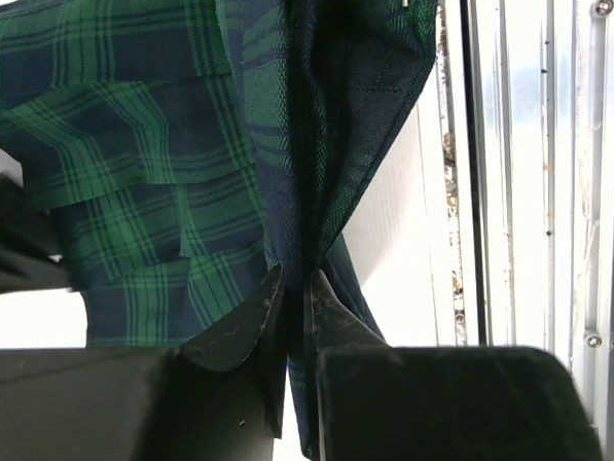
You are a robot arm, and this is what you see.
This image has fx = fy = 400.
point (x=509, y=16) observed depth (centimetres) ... 26.1
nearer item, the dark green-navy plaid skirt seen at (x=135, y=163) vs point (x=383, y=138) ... point (x=383, y=138)
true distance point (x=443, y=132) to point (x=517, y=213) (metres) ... 0.083
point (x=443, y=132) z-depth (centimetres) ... 28.9
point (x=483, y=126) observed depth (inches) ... 11.1
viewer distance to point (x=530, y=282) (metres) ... 0.310
